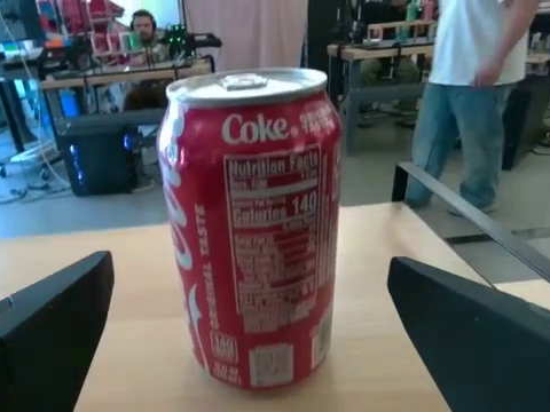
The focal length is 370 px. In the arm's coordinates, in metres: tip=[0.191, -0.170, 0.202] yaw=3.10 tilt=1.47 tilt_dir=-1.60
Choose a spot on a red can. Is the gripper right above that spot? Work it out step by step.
Red can: pixel (249, 143)
Where the gripper would land: below the picture
Gap right in the picture ≈ -0.001 m
Gap up in the picture ≈ 0.013 m
Picture right, in the arm's axes = (cos(yaw), sin(yaw)) = (cos(3.10), sin(3.10)) = (-0.999, 0.042)
Picture up, in the arm's axes = (-sin(yaw), cos(yaw)) = (-0.042, -0.999)
Move = gap right × picture right + gap up × picture up = -0.001 × (-0.999, 0.042) + 0.013 × (-0.042, -0.999) = (0.000, -0.013) m
Target = tip + move = (0.191, -0.170) + (0.000, -0.013) = (0.191, -0.183) m
Length of the move = √(0.000² + (-0.013)²) = 0.013 m
Lined up (within 0.02 m)? 0.013 < 0.02, so yes
